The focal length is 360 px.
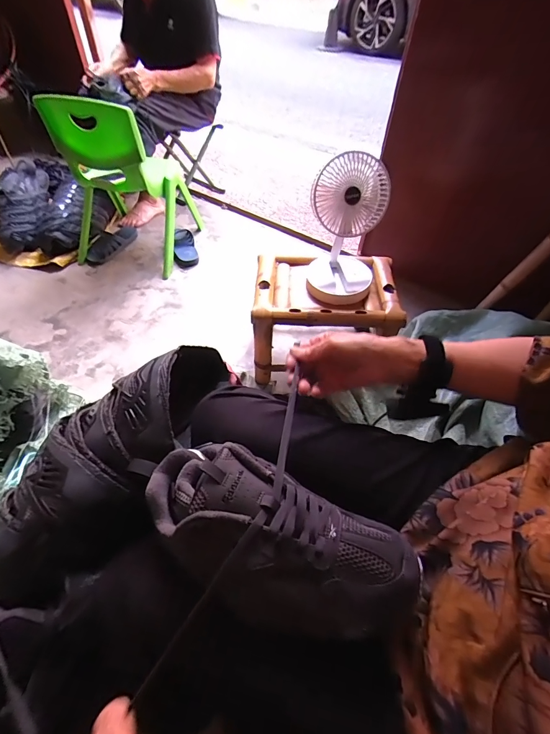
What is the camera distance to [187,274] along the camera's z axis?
135.3 centimetres

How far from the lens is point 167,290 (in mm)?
1287

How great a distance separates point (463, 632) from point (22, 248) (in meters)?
1.677

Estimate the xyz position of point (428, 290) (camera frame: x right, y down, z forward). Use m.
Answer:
(0.717, -0.355, 1.668)

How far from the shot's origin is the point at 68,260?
1.368 metres

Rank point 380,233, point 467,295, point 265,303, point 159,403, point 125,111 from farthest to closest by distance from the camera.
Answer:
point 467,295, point 380,233, point 125,111, point 265,303, point 159,403

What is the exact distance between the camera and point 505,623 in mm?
246

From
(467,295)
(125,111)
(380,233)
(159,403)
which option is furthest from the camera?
(467,295)

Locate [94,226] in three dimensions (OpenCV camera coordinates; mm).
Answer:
(-729, -567, 1440)

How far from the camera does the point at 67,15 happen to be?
146.5 centimetres

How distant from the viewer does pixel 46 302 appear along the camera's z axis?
122.0 cm

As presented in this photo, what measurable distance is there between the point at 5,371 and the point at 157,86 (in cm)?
119.0

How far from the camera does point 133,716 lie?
0.756ft

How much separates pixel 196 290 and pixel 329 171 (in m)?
0.727

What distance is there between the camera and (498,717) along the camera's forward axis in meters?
0.236

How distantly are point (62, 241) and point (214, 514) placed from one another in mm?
1417

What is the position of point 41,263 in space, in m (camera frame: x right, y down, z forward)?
(-0.865, -0.384, 1.326)

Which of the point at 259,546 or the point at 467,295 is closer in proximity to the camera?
the point at 259,546

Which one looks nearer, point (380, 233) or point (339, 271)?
point (339, 271)

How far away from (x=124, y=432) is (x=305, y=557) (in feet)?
0.755

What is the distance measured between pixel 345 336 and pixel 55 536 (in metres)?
0.382

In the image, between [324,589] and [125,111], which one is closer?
[324,589]

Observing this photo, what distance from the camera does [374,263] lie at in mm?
962
